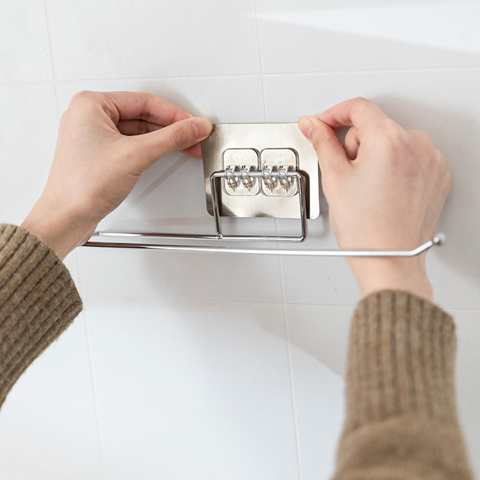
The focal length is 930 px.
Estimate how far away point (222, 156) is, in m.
0.669
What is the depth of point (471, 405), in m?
0.680
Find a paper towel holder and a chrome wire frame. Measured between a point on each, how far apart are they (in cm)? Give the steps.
Paper towel holder: pixel (258, 192), depth ~ 67.1 cm
Chrome wire frame: pixel (248, 251), depth ~ 66.0 cm
Offset across the image ~ 4.3 cm
Depth offset = 67.1 - 66.0 = 1.1 cm
Straight-line distance = sqrt(offset across the image**2 + depth offset**2) = sqrt(4.3**2 + 1.1**2) = 4.4 cm
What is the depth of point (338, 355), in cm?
69.8
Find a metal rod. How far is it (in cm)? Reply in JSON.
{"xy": [267, 251], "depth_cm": 65.4}
